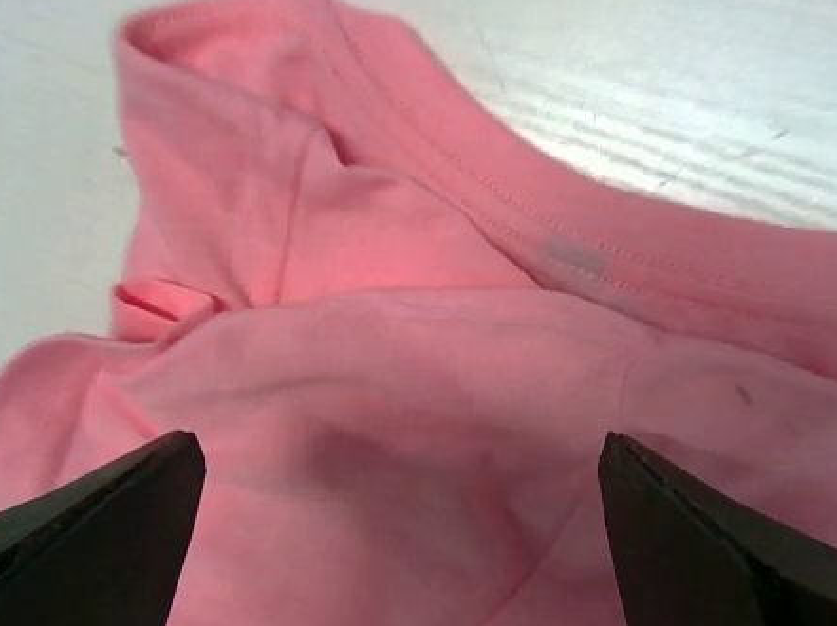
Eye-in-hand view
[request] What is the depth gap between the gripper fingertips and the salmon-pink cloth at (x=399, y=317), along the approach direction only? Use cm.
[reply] 4.8 centimeters
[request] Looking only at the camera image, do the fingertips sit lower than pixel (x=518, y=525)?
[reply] no
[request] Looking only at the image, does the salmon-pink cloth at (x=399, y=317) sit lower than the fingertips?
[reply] no
